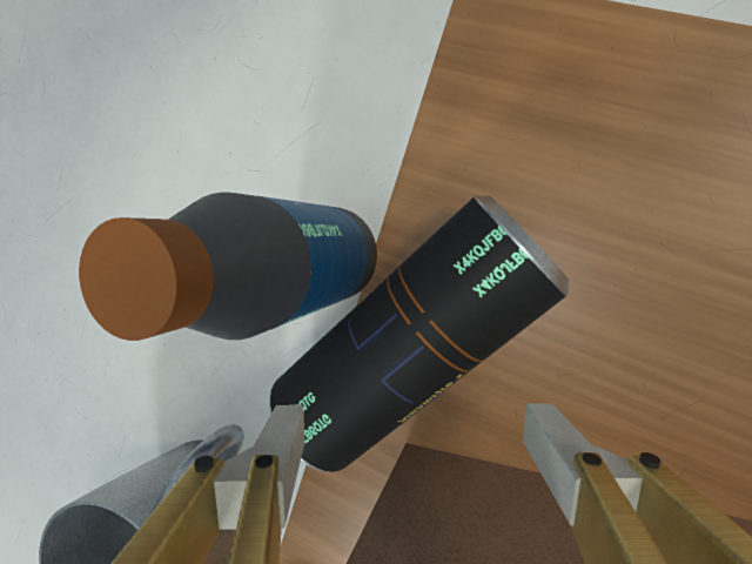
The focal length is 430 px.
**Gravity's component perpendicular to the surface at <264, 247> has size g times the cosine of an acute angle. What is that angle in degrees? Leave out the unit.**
66

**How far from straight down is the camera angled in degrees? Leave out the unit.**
19

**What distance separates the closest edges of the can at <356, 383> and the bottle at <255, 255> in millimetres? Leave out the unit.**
7

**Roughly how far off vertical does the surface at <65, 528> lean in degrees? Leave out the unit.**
3

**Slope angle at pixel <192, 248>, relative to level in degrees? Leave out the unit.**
90

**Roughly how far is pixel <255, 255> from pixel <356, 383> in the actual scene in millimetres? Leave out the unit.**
72

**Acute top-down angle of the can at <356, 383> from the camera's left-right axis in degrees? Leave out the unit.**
43

